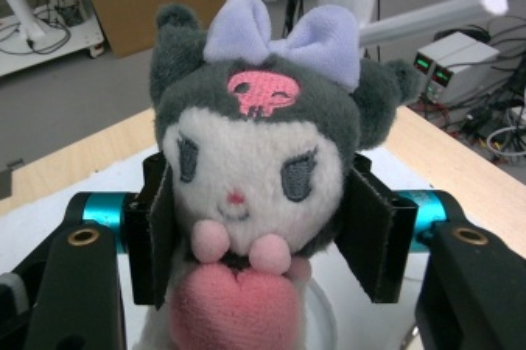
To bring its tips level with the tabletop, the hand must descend 172 millimetres.
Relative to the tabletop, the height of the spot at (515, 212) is 0 millimetres.
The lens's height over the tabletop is 259 millimetres.
